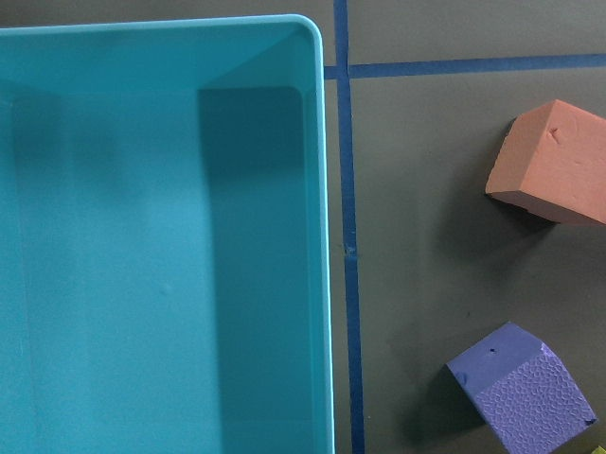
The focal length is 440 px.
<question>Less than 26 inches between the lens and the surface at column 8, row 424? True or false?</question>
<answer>True.</answer>
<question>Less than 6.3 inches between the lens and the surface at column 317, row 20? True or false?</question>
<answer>False.</answer>
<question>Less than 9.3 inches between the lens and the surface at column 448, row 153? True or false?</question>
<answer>False.</answer>
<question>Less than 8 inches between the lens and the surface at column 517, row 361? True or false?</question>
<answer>False.</answer>
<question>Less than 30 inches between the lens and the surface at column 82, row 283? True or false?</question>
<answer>True.</answer>
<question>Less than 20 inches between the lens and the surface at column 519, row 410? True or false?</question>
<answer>True.</answer>
